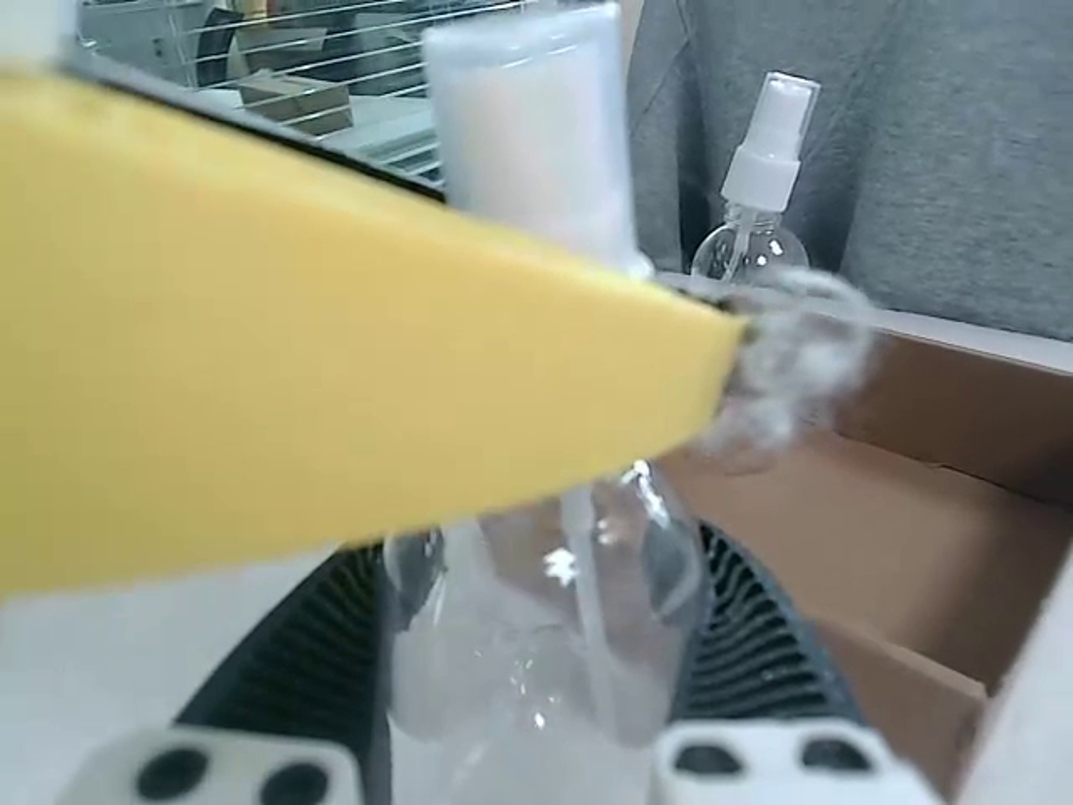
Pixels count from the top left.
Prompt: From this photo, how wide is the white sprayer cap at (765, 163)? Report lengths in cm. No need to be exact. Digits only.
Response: 2

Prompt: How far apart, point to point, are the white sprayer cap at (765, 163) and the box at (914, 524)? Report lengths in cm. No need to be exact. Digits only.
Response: 15

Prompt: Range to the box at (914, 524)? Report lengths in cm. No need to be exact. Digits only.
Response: 30

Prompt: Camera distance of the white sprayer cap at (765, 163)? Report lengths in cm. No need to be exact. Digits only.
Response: 26

